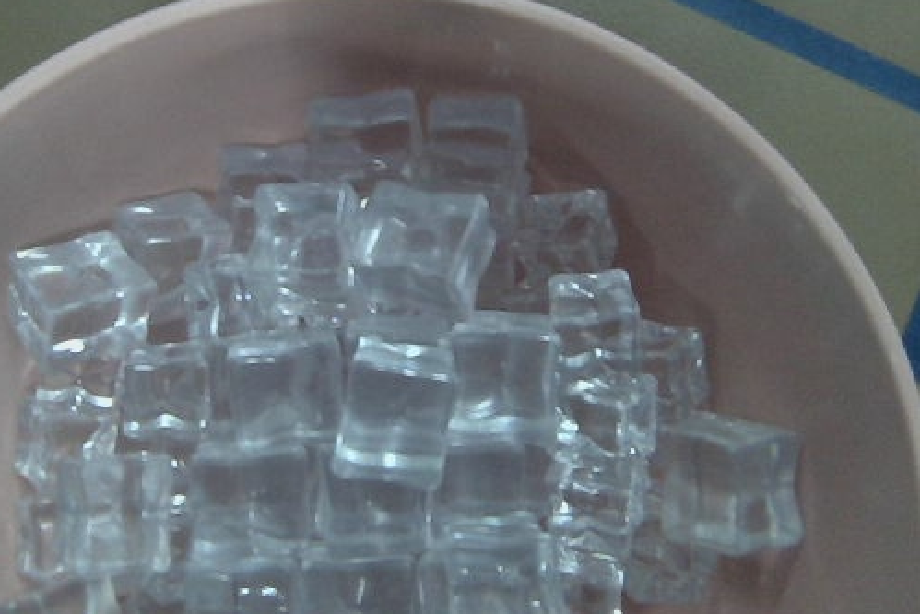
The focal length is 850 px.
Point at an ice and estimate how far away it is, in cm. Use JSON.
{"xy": [729, 474], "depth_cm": 18.2}
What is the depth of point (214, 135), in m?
0.193
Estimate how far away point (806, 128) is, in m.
0.247
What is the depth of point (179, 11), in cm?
14.5
